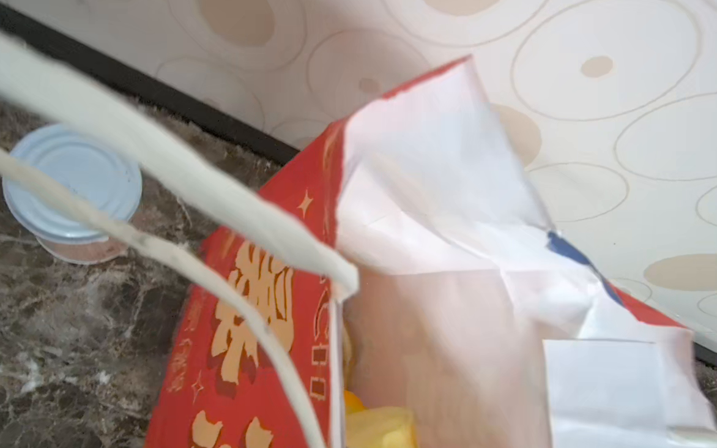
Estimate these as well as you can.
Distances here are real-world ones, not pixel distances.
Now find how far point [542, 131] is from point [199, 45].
The 3D distance between point [199, 45] and point [542, 131] comes to 11.2 inches.
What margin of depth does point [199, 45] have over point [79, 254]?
Behind point [79, 254], at a greater camera distance, sits point [199, 45], by 2.0 inches.
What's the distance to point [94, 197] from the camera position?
The distance from the camera to point [94, 197] is 10.0 inches.
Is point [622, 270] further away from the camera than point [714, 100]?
yes
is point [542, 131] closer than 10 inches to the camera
no
